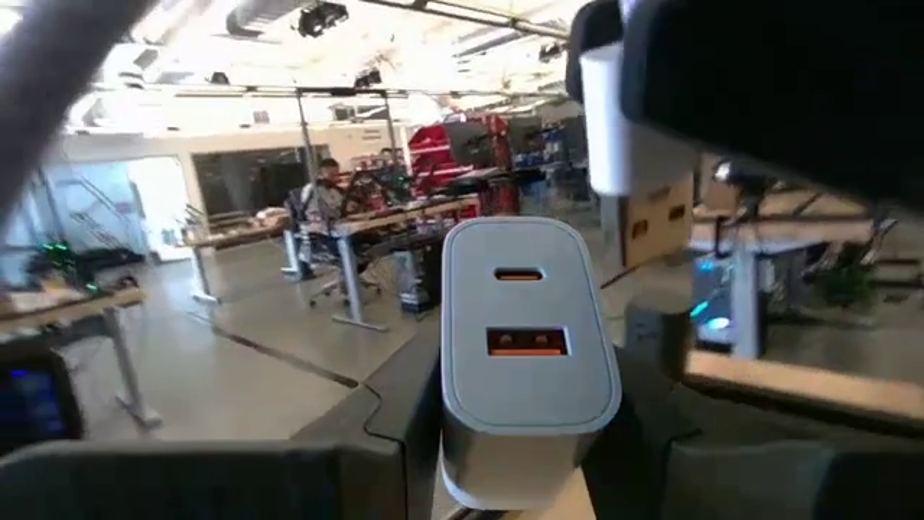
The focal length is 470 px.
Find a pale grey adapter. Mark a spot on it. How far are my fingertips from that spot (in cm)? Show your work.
Where the fingertips would meet: at (508, 345), depth ≈ 11.0 cm
Pale grey adapter: at (521, 325), depth ≈ 7.6 cm
Ahead = object depth - fingertip depth = 7.6 - 11.0 = -3.4 cm
Right of the fingertips ≈ -0.1 cm
Down from the fingertips ≈ -0.9 cm
Straight-line distance = sqrt(ahead^2 + right^2 + down^2) = sqrt((-3.4)^2 + (-0.1)^2 + (-0.9)^2) = 3.5 cm
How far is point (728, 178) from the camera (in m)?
1.79
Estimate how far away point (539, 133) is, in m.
4.59
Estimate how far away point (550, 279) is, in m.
0.08
